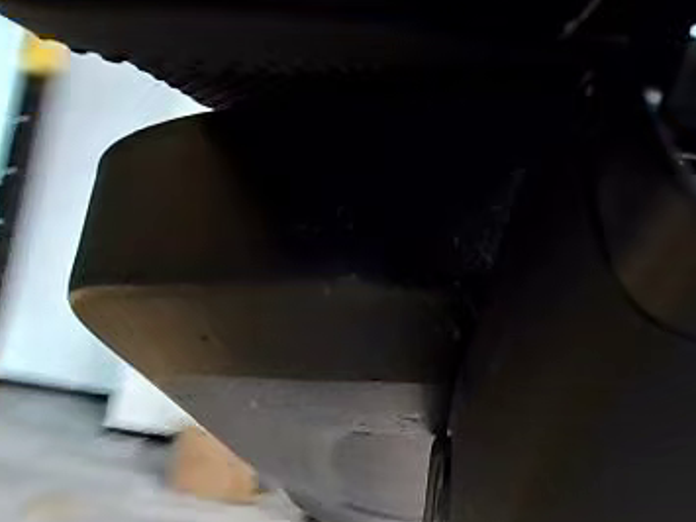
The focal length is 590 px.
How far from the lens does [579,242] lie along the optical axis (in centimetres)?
5.8

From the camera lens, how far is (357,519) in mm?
162

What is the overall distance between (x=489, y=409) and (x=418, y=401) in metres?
0.020

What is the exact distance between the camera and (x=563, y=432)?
0.067 meters

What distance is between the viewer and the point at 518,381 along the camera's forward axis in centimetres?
7.1

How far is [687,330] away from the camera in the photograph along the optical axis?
54 millimetres

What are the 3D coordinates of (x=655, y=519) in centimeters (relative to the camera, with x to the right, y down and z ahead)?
(3.8, 3.2, 7.1)

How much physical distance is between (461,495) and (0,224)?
2.164 ft

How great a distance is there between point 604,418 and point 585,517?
18mm

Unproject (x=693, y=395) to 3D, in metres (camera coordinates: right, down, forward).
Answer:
(0.035, 0.014, 0.058)

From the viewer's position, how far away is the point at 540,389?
0.068 meters

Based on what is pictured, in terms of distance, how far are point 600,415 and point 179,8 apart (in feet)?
0.201

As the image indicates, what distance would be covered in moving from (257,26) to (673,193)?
1.70 inches

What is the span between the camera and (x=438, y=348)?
8.7 centimetres

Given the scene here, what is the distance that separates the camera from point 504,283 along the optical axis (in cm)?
7.1

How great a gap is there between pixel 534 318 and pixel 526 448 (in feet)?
0.059

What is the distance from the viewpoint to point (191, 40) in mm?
64

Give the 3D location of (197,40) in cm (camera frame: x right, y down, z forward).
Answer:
(-1.6, -2.3, 6.4)
